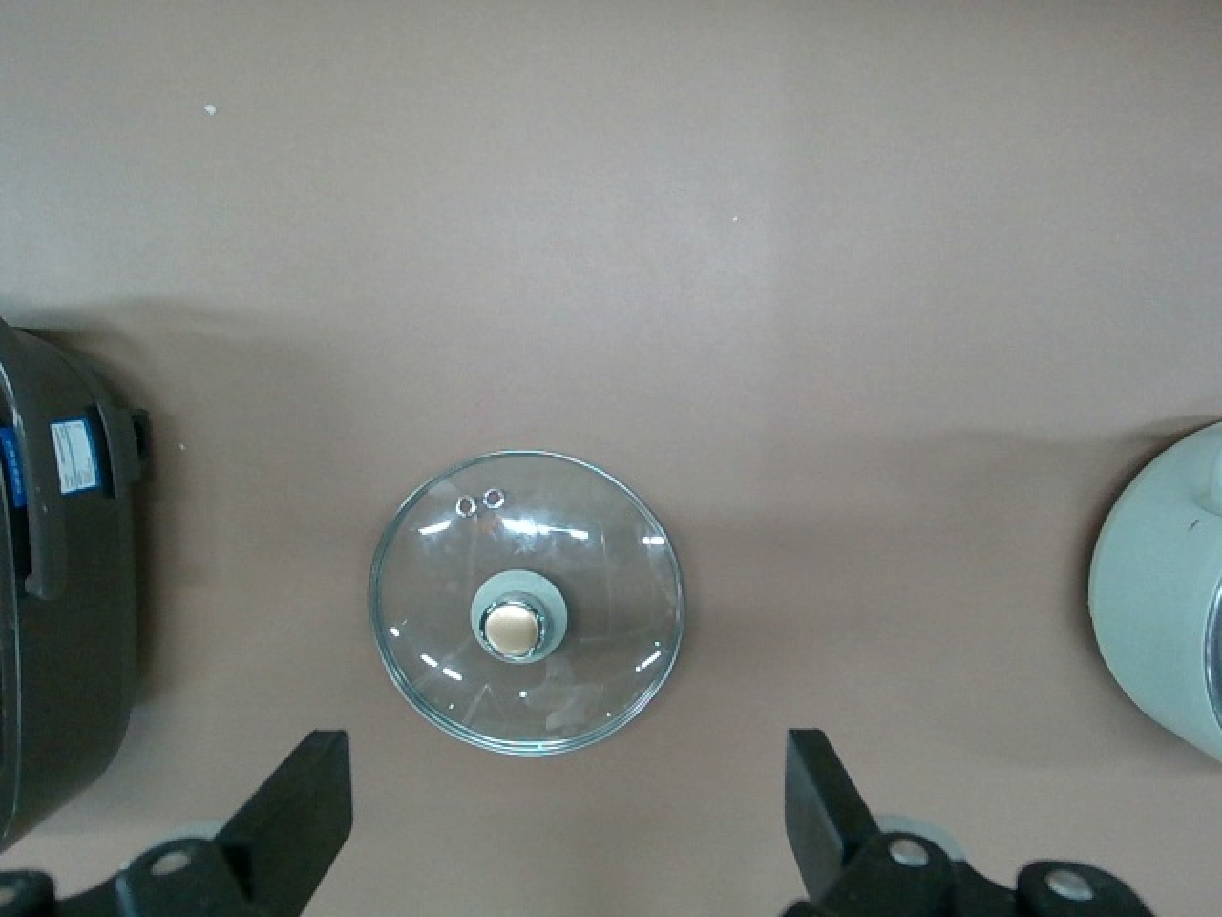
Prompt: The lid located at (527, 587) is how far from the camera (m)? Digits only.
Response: 0.527

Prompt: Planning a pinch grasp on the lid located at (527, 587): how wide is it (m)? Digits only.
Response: 0.237

